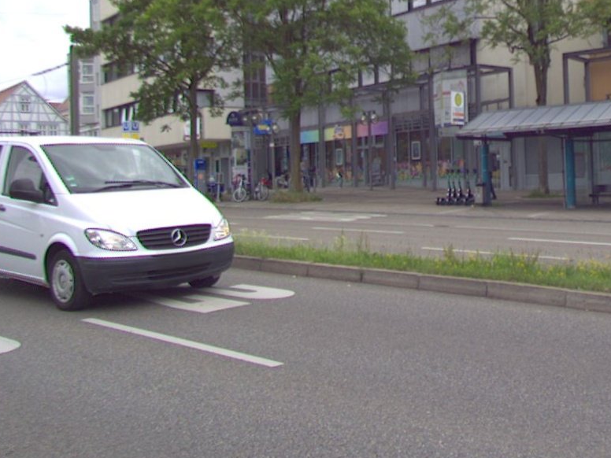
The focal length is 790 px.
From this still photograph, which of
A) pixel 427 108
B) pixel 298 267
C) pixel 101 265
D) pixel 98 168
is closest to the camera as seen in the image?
pixel 101 265

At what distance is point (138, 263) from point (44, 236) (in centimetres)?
105

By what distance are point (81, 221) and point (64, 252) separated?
1.26 ft

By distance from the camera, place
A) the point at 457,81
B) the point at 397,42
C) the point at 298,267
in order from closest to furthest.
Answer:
the point at 298,267, the point at 397,42, the point at 457,81

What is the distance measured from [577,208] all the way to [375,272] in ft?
58.6

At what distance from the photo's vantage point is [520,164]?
120 ft

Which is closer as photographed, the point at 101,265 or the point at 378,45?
the point at 101,265

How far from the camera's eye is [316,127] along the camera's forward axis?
51.4 metres

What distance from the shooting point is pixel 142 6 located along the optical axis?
3592 cm

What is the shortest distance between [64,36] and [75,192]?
2880cm

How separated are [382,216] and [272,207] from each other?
700 centimetres

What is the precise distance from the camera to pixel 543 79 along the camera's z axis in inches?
1177

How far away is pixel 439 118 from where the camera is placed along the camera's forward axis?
36.6 m

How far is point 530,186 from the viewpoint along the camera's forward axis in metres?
36.5

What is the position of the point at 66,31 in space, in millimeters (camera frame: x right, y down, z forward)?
(-10292, -8508, 36129)

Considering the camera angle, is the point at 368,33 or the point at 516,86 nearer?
the point at 368,33

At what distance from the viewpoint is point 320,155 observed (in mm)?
46520

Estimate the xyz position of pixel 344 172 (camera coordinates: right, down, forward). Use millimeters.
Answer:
(2519, -3405, 49047)

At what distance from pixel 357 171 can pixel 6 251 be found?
1369 inches

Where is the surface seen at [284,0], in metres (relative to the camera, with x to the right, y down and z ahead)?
(-0.74, -8.24, 29.08)

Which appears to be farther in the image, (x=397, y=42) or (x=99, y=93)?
(x=99, y=93)

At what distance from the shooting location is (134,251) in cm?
948

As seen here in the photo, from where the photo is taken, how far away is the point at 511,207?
27.1 meters
